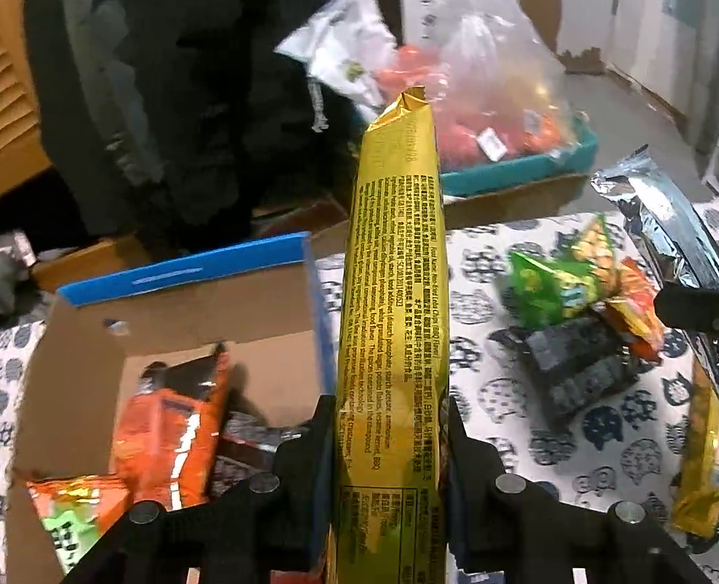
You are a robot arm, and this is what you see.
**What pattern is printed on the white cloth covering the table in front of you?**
Cat faces

**Say the depth of the slim gold stick at column 698, row 471.**
206 mm

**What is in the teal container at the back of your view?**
Plastic bags with reddish contents

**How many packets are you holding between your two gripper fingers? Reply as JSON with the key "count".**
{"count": 1}

